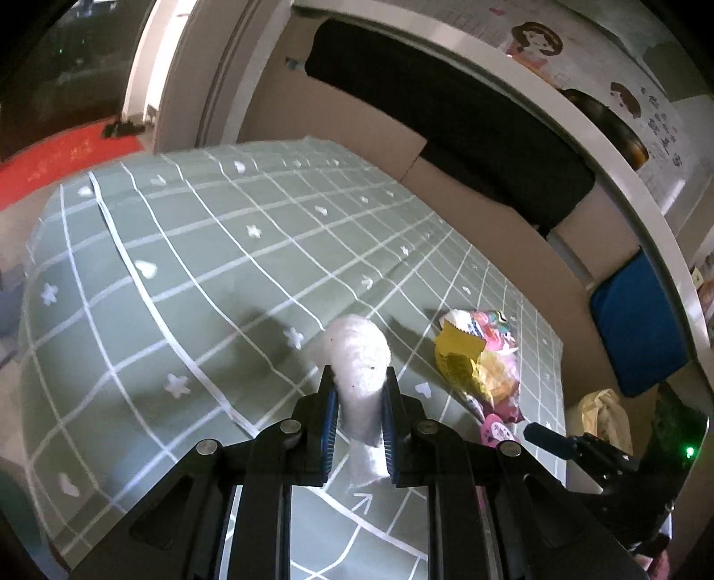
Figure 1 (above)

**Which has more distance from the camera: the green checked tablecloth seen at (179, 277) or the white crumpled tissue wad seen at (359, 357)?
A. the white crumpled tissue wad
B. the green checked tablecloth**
B

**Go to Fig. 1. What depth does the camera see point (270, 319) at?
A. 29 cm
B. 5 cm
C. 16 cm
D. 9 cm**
C

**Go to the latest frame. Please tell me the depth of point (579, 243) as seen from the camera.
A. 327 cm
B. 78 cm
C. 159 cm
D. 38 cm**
D

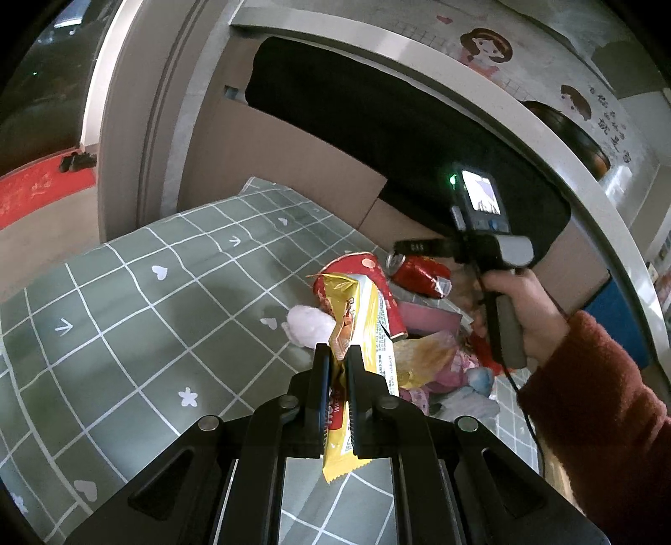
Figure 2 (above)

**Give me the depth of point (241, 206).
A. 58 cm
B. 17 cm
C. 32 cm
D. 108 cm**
C

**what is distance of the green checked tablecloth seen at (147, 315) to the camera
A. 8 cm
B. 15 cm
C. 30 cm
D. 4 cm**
B

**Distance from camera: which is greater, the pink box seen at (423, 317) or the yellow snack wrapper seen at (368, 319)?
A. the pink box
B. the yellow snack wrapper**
A

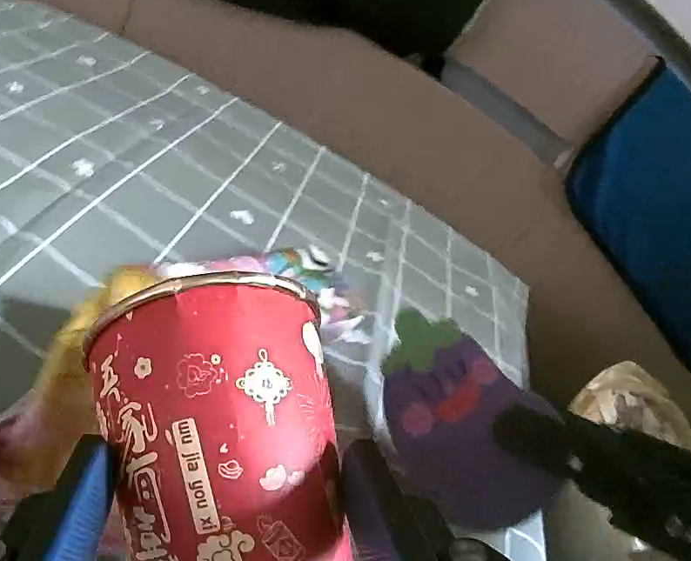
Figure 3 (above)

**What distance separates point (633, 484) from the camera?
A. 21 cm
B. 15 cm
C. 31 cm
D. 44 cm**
B

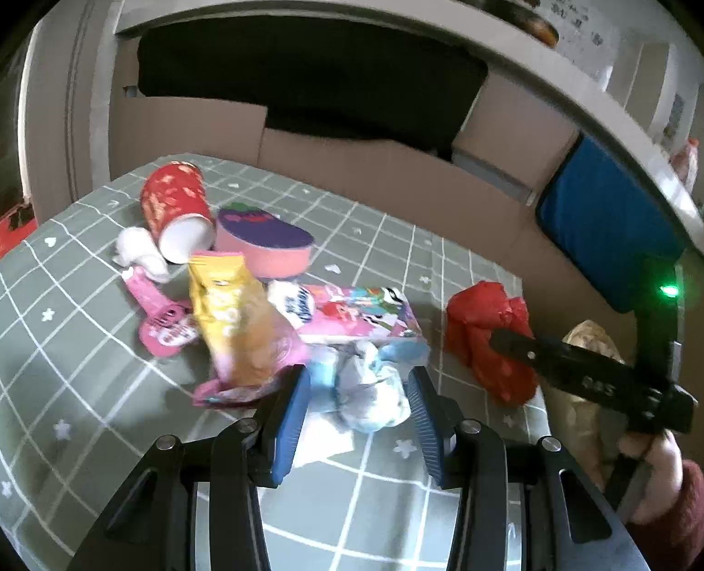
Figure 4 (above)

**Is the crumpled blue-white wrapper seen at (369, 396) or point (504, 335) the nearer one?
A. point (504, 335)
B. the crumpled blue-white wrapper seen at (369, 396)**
B

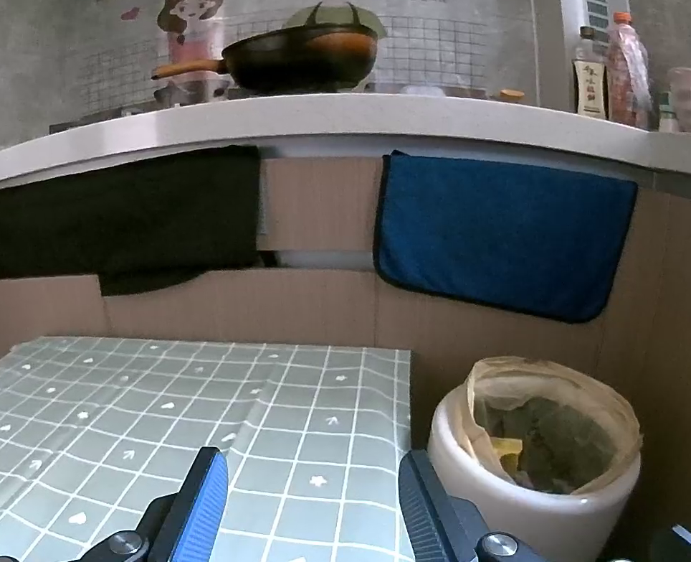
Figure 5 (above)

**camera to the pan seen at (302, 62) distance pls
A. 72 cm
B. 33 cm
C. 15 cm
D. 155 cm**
A

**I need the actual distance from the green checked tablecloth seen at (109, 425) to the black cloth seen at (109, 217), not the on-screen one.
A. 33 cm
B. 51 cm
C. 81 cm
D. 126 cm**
A

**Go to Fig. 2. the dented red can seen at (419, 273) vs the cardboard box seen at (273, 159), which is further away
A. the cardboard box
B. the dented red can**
A

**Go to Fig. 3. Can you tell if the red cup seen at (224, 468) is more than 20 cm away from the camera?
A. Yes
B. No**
B

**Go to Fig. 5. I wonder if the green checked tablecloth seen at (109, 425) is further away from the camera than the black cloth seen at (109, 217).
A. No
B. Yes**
A

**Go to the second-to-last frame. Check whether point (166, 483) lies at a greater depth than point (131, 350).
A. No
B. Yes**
A

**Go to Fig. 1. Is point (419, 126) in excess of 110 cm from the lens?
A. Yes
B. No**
B

